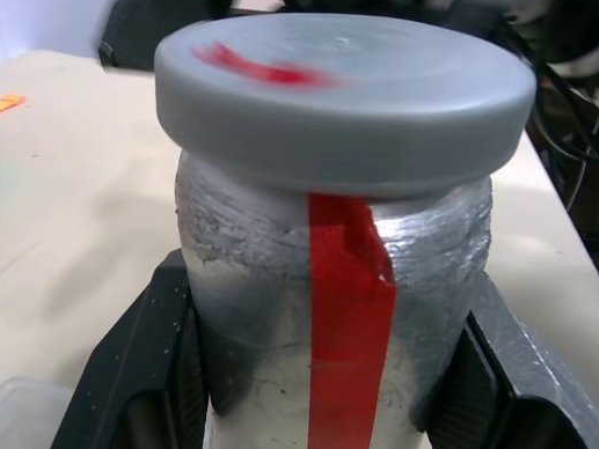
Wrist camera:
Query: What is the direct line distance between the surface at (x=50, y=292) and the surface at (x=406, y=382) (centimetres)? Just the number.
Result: 28.2
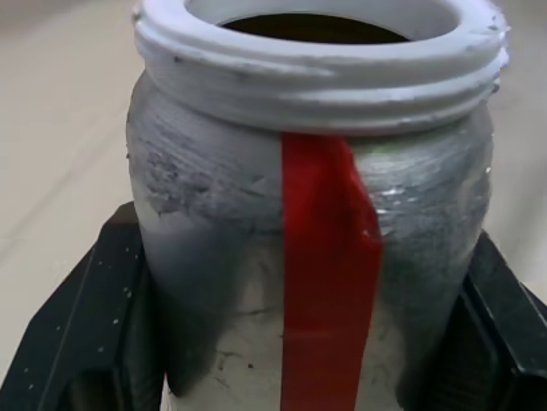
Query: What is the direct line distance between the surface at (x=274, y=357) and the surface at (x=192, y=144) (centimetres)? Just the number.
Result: 2.6
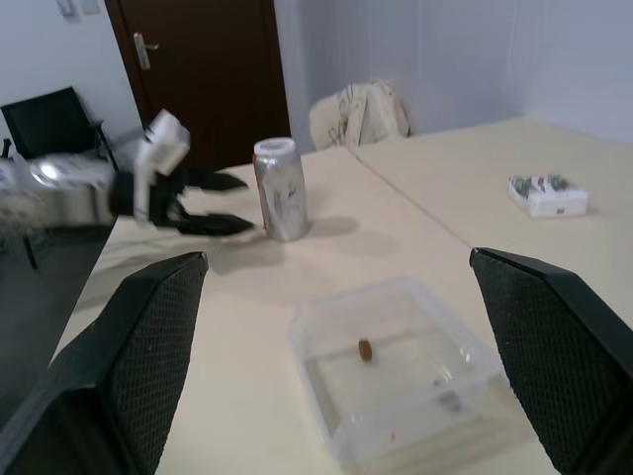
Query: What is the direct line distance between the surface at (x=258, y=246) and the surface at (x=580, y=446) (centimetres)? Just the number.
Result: 40.4
